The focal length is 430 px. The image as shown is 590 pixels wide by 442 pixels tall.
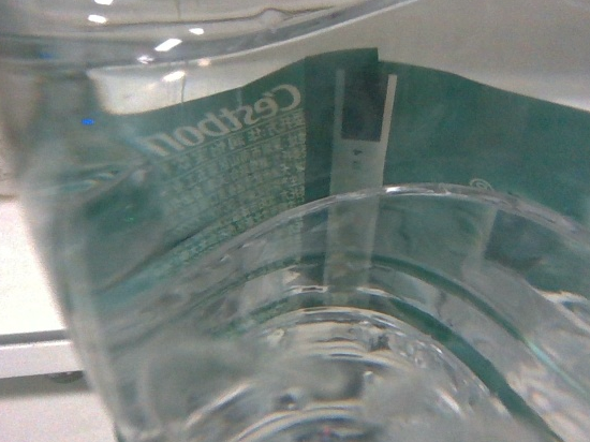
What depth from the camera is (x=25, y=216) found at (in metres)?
0.346

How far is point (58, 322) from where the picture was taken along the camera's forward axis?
0.910ft

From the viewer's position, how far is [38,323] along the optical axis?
0.278m

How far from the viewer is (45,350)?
0.913 ft

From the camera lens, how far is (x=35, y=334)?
0.275 m
